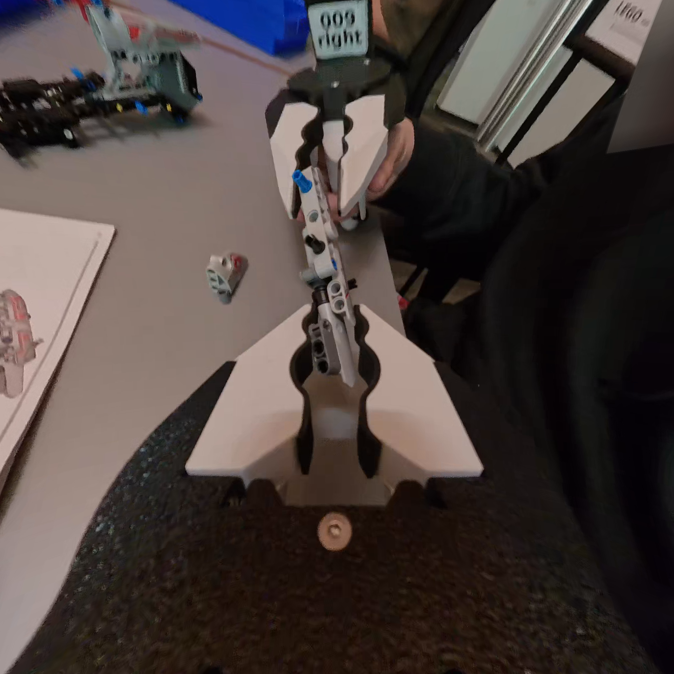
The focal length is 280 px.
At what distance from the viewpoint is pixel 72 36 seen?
0.328 metres

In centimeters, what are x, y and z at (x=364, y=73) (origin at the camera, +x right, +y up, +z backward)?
(1.9, 18.3, -19.7)

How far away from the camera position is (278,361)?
9.6cm

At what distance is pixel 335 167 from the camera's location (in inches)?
8.65

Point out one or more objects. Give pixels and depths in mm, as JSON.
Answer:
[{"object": "grey bench", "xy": [164, 204], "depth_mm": 237}, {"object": "long grey lego assembly", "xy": [321, 255], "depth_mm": 129}, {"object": "blue pin", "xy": [302, 181], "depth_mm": 141}, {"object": "open instruction booklet", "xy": [40, 314], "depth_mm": 162}]

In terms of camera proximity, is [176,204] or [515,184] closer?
[176,204]

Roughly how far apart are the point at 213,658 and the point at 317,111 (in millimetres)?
241

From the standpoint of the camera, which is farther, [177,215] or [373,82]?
[177,215]

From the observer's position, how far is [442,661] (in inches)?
1.47

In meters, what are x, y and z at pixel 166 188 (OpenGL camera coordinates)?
(-0.150, 0.130, -0.248)

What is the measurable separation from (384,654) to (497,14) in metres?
4.338

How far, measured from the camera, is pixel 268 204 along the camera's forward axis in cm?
28.0

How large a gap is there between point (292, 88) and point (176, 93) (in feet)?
0.524

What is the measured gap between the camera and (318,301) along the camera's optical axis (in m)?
0.130

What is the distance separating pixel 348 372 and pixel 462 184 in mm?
281

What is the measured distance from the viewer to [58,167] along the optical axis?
221 millimetres

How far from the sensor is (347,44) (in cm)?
20.7
